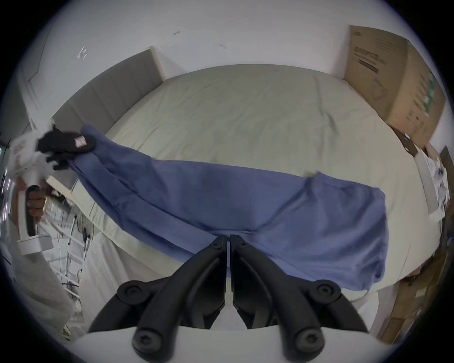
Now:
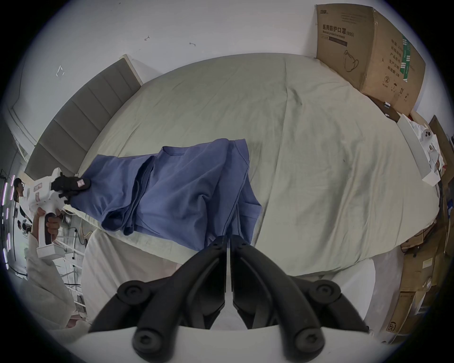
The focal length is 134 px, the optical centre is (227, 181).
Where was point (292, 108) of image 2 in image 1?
[328, 135]
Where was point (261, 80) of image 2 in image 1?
[296, 98]
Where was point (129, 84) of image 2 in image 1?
[152, 77]
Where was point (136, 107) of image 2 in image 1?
[158, 103]
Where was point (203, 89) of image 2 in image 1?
[235, 97]
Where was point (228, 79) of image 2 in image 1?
[261, 91]
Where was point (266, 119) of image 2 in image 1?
[304, 145]
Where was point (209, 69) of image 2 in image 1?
[239, 75]
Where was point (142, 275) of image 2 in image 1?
hidden
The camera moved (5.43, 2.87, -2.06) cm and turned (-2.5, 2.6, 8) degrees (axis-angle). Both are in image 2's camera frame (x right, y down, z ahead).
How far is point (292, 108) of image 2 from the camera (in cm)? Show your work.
In image 1: (328, 135)
Lens distortion: too large to triangulate
Depth ≈ 28.1 cm
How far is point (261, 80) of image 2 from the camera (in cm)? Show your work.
In image 1: (296, 98)
Lens distortion: too large to triangulate
Depth ≈ 37.7 cm
